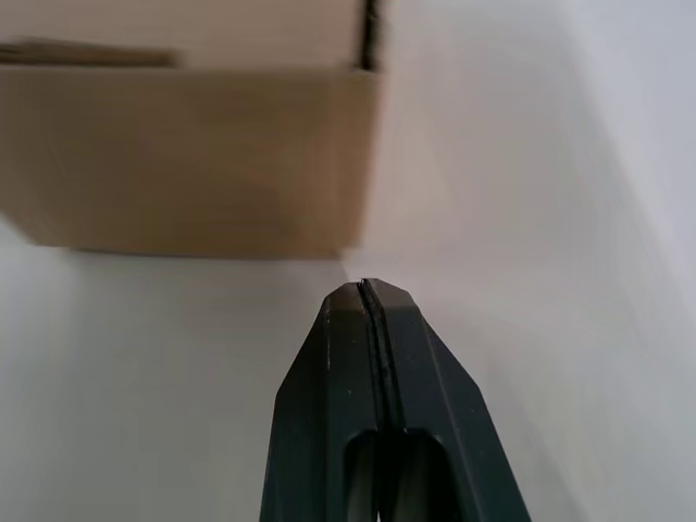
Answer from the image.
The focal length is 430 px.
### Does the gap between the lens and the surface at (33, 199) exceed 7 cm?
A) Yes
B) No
A

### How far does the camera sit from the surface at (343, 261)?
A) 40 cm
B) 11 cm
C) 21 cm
B

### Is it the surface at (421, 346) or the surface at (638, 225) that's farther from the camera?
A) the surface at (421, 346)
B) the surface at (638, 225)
B

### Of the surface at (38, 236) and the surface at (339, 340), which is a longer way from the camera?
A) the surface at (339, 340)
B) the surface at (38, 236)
B

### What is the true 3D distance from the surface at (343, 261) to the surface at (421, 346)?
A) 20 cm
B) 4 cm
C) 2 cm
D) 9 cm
B

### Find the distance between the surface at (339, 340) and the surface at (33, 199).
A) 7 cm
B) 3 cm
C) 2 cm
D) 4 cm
A

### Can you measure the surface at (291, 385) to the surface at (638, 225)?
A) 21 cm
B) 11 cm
B

